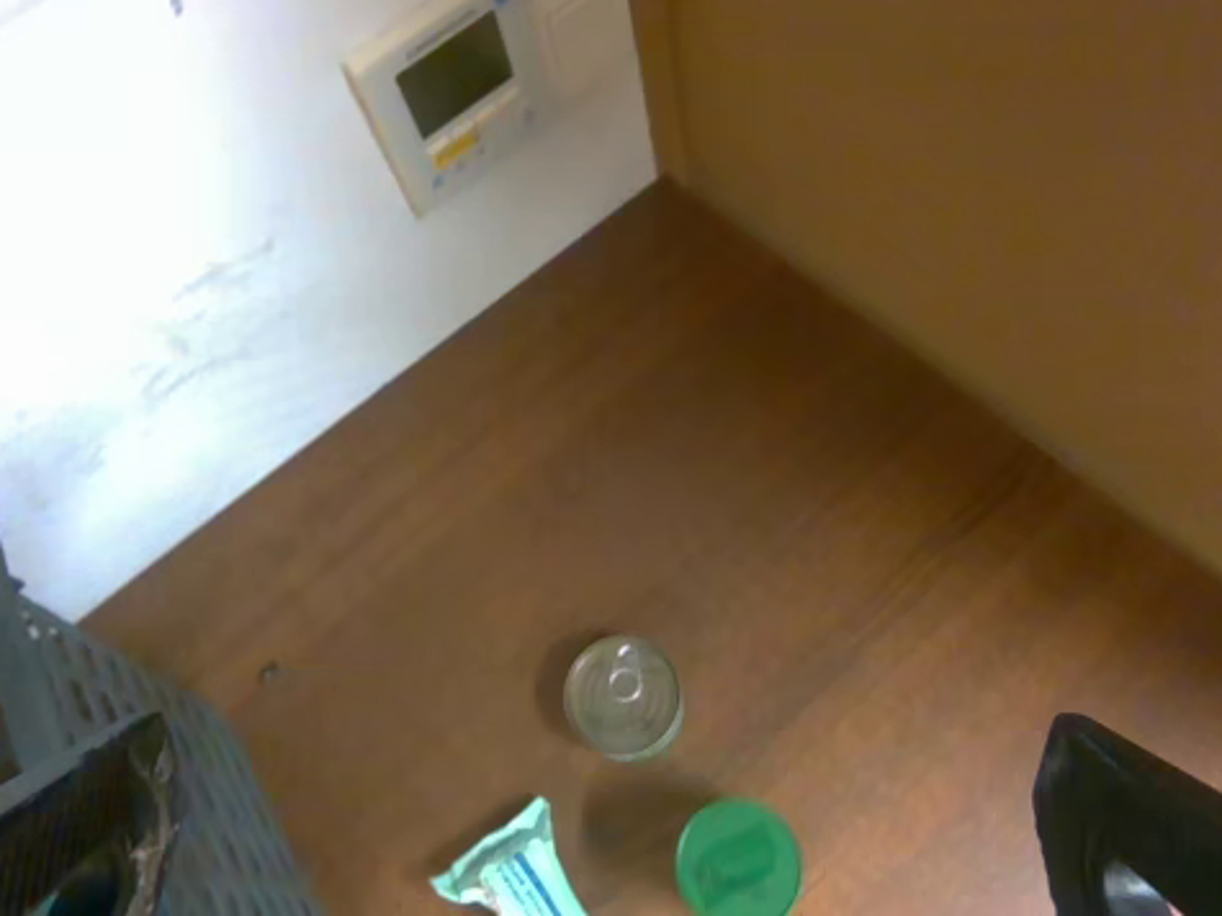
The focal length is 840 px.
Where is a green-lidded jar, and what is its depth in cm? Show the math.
Pixel: (739, 863)
Edges: (677, 858), (801, 858)
Size in the image = 801 − 677 = 124 px
Physical size ≈ 6.4 cm
Depth = focal length × physical size ÷ size in the image = 840 × 6.4 ÷ 124 = 43.4 cm
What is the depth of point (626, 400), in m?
0.671
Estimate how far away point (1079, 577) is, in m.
0.556
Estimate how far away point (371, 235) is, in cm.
59.8
